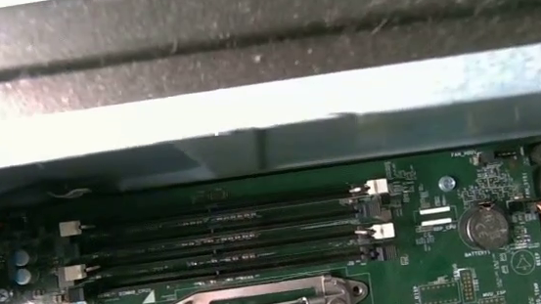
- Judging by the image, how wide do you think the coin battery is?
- 0.9 in
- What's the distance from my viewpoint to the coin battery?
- 7.4 in
